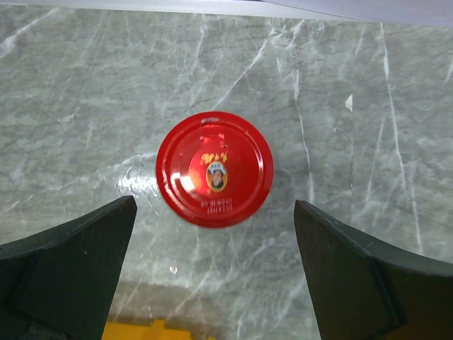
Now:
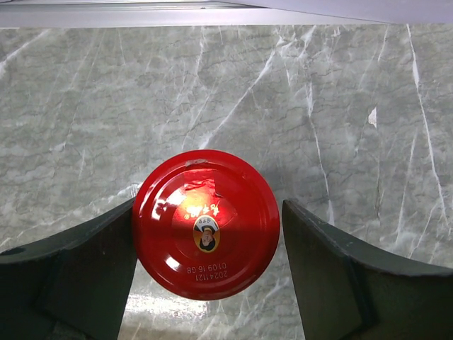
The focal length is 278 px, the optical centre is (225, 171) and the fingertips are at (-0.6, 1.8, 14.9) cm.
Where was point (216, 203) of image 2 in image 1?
[225, 152]
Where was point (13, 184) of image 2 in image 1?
[23, 152]
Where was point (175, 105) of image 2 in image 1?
[176, 84]
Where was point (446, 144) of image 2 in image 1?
[408, 128]
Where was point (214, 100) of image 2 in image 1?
[212, 82]
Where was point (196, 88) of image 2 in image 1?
[196, 70]
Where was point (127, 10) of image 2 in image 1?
out of view
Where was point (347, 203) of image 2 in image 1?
[325, 175]
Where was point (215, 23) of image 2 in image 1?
[215, 12]
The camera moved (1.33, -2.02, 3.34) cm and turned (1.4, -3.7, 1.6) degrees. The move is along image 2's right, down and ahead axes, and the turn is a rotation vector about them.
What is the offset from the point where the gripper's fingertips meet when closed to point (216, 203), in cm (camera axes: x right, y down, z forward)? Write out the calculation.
Match in image 1: (225, 152)
Lens distortion: small
Without the rotation = (225, 152) rotated by (-1.4, 3.7, -1.6) degrees = (243, 159)
Disparity in y = 159 − 203 = -44 px
Pixels from centre = 159 − 171 = -12 px
Depth = (focal length × move down − pixels from centre × move ahead) ÷ disparity = (278 × (-2.02) − (-12) × 3.34) ÷ (-44) = (-561.56 − (-40.08)) ÷ (-44) = -521.48 ÷ (-44) = 11.9 cm
Right of the camera = (x − centre x) × depth ÷ focal length = (216 − 225) × 11.9 ÷ 278 = -0.4 cm
Down from the camera = (y − centre y) × depth ÷ focal length = (203 − 171) × 11.9 ÷ 278 = 1.4 cm
From the fingertips = (right, down, depth) − fingertips = (-0.4, 1.4, 11.9) − (-0.6, 1.8, 14.9) = (0.2, -0.4, -3.0) cm
Between the fingers? no
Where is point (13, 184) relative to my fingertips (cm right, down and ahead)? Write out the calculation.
Match in image 1: (23, 152)
Lens distortion: small
Without the rotation = (23, 152) rotated by (-1.4, 3.7, -1.6) degrees = (49, 165)
Disparity in x = 49 − 13 = 36 px
Pixels from centre = 49 − 225 = -176 px
Depth = (focal length × move right − pixels from centre × move ahead) ÷ disparity = (278 × 1.33 − (-176) × 3.34) ÷ 36 = (369.74 − (-587.84)) ÷ 36 = 957.58 ÷ 36 = 26.6 cm
Right of the camera ≈ -20.6 cm
Down from the camera ≈ 1.2 cm
From the fingertips = (right, down, depth) − fingertips = (-20.6, 1.2, 26.6) − (-0.6, 1.8, 14.9) = (-20.0, -0.6, 11.7) cm
Between the fingers? no
